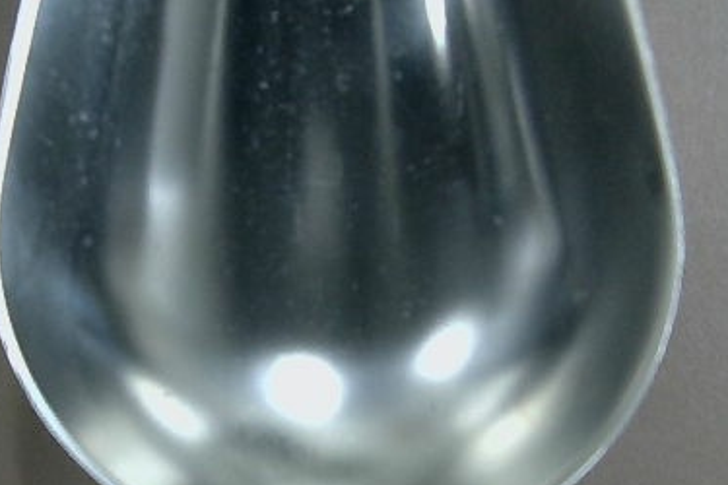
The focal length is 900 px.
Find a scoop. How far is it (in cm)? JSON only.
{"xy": [334, 214], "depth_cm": 15.7}
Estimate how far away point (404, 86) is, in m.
0.163
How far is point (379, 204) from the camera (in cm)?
15.8
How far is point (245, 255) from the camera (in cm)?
15.4
